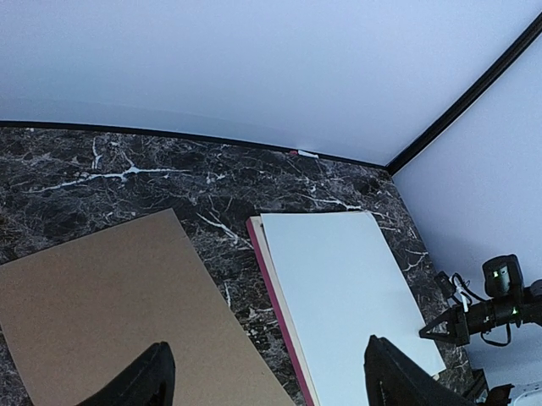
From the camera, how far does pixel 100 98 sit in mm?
436

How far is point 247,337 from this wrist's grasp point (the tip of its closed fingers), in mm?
326

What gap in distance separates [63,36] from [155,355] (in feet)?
1.535

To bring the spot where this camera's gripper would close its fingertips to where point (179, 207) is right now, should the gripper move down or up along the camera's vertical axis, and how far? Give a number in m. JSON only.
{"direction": "up", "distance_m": 0.048}

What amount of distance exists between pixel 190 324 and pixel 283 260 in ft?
0.640

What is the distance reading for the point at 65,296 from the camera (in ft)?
0.983

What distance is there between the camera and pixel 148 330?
1.086ft

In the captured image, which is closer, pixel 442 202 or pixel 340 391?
pixel 340 391

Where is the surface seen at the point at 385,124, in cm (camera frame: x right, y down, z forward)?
(33.3, -21.6, 72.7)

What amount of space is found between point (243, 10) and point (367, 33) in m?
0.245

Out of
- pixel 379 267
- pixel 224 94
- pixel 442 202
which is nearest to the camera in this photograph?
pixel 224 94

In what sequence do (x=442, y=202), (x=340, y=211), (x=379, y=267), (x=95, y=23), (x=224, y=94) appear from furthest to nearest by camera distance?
1. (x=442, y=202)
2. (x=340, y=211)
3. (x=379, y=267)
4. (x=224, y=94)
5. (x=95, y=23)

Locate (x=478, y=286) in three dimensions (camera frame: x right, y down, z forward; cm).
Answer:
(61.7, 23.6, 65.2)

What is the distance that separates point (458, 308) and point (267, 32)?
0.599 meters

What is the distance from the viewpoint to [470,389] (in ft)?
1.715

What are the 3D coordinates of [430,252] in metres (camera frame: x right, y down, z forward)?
(0.522, 0.151, 0.798)

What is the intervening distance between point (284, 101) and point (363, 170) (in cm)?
35.2

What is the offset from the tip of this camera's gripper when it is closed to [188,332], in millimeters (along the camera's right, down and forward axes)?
(-103, 118, 261)

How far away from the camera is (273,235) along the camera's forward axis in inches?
20.00

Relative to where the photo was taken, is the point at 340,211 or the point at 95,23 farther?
the point at 340,211

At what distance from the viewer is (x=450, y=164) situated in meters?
0.755

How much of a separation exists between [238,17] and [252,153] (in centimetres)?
29.0

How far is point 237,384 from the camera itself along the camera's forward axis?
33.9cm

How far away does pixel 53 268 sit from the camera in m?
0.308

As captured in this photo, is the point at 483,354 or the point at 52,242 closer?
the point at 52,242

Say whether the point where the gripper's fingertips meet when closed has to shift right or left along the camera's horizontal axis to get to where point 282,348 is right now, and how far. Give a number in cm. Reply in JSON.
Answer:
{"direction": "right", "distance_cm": 2.6}

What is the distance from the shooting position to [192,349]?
34.3 centimetres
